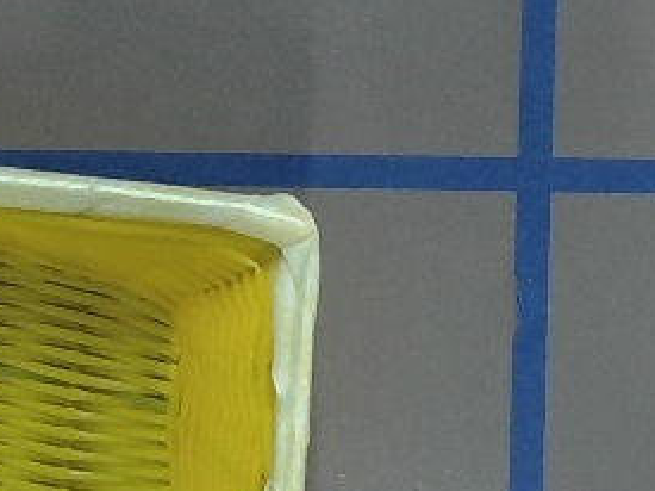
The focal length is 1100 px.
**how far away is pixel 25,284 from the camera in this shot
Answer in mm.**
roughly 314 millimeters

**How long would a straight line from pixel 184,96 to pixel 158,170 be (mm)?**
roughly 23 millimeters

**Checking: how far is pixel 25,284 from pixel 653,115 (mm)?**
roughly 189 millimeters

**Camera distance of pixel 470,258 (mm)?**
roughly 325 millimeters

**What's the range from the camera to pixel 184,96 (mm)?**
roughly 323 millimeters

